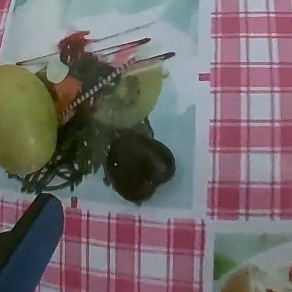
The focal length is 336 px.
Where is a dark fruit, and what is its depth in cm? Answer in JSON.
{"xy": [139, 168], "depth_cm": 12.4}
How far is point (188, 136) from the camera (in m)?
0.143
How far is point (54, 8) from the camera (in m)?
0.170
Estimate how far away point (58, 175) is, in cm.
14.7
